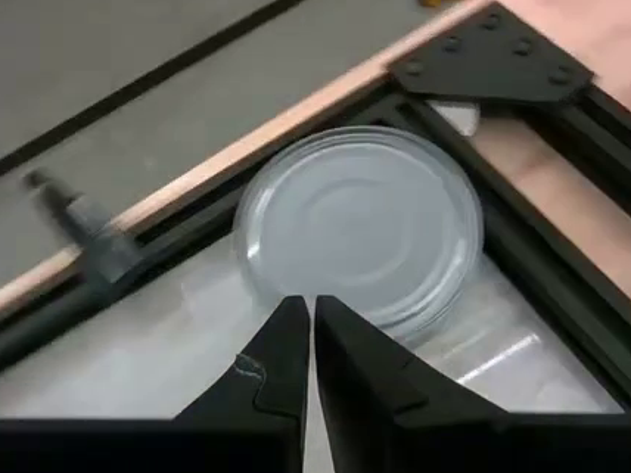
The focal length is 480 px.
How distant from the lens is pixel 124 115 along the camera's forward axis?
1339 millimetres

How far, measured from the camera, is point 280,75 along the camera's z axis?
1305 millimetres

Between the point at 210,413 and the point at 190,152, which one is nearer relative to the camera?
the point at 210,413

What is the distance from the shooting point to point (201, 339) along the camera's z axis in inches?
8.30

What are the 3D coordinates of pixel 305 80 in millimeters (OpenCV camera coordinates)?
(-28, -413, 1278)

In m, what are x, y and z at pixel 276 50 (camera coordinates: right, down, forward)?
(-0.113, -0.522, 1.350)

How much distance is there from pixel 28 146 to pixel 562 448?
158.9 cm

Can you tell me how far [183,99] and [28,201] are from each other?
0.508m

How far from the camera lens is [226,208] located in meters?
0.227

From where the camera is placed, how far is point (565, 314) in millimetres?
178

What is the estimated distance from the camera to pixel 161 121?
1.305 metres

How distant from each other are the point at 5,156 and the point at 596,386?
1555mm

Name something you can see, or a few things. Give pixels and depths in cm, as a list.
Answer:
- corner bracket [490, 50]: 23.4 cm

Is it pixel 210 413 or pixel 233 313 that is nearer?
pixel 210 413

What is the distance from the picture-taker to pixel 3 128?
4.517 ft

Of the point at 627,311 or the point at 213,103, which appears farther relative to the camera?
the point at 213,103

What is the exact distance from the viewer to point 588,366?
0.576 ft

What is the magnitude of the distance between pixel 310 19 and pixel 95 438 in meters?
1.490
